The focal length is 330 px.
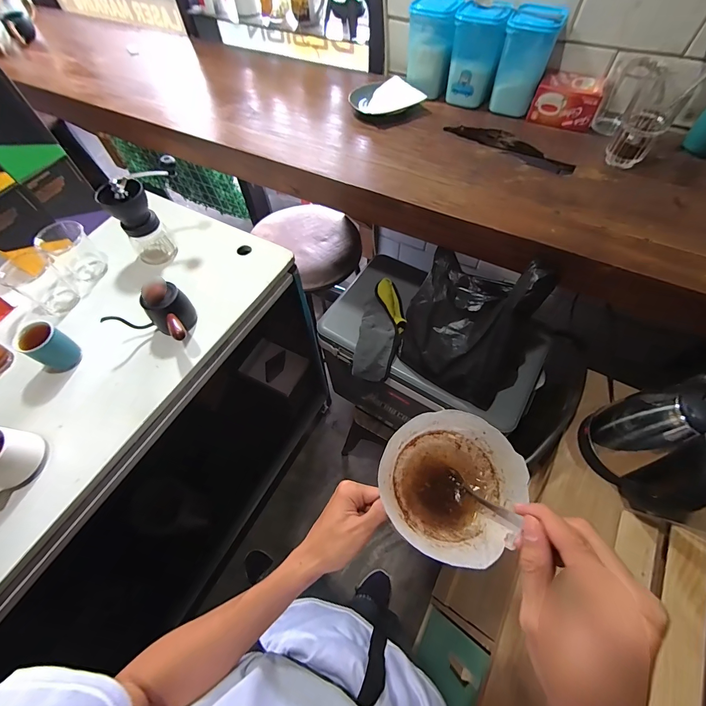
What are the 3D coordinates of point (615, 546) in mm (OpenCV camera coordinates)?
(459, 338, 583)

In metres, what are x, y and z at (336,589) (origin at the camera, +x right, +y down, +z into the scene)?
(-0.058, 0.811, 1.145)

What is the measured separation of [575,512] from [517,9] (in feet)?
3.061

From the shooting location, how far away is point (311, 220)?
1073 mm

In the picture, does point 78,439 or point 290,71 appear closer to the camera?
point 78,439

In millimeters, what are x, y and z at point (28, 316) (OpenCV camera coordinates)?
(-677, -76, 696)

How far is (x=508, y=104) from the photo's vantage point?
70.3 cm

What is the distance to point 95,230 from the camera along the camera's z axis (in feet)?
2.570

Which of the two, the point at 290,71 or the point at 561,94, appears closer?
the point at 561,94

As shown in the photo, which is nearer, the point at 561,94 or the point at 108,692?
the point at 108,692

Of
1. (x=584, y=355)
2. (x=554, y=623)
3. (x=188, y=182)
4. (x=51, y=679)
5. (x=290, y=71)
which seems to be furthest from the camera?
(x=188, y=182)

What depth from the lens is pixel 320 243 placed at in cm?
102.8

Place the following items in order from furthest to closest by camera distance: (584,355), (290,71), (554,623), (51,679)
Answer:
(290,71) → (584,355) → (51,679) → (554,623)

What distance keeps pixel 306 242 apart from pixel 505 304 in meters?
0.655

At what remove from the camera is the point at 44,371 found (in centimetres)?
62.1

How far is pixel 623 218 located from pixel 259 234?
3.003 ft

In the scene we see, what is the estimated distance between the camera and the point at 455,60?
68.5cm

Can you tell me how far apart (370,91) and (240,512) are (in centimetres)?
125.4

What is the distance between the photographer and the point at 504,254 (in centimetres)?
62.4

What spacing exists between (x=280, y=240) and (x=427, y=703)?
104.1cm

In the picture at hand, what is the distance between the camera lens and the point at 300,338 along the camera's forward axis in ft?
3.996

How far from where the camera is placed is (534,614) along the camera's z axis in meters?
0.208

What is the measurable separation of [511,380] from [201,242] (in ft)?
2.545
